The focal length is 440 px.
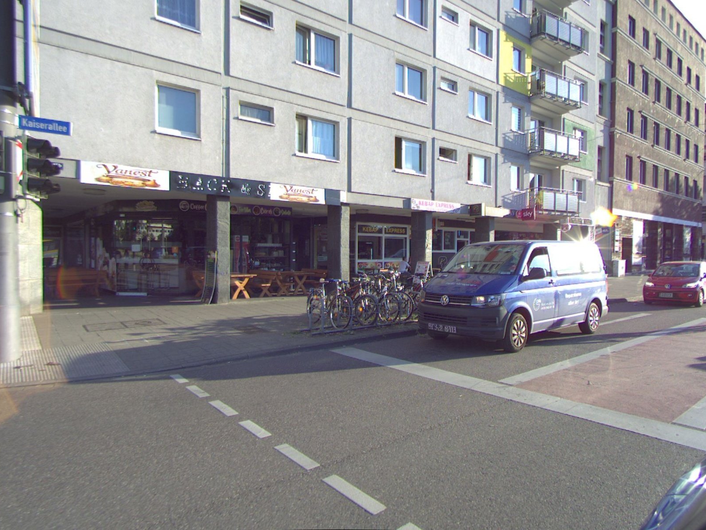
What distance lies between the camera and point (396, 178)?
16.5 m

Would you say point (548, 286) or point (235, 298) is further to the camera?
point (235, 298)

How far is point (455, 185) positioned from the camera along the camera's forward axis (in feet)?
61.1

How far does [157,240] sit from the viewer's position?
16.8 m

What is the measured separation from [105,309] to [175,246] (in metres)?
6.87

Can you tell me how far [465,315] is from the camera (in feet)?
25.1

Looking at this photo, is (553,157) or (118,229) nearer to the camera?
(118,229)

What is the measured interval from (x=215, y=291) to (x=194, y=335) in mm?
4743

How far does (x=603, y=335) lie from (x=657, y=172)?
106 feet

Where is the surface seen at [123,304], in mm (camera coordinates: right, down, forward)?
(-6131, 1026, 11531)

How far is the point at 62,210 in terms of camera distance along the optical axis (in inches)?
742

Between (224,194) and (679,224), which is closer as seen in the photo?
(224,194)

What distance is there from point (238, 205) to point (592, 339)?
11509 millimetres

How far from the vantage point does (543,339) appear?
335 inches

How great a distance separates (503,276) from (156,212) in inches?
444

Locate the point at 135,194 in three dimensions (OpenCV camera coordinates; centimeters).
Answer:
(-670, -209, 1331)

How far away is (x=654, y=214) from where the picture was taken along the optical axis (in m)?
33.2

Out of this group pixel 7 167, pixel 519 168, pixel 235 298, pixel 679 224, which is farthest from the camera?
pixel 679 224

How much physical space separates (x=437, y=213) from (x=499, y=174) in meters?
3.42

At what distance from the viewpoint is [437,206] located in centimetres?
1785

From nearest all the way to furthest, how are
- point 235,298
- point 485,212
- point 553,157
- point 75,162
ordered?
1. point 75,162
2. point 235,298
3. point 485,212
4. point 553,157

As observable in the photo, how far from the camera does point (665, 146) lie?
112ft

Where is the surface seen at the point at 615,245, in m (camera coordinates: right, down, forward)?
(17.08, -1.24, 28.96)
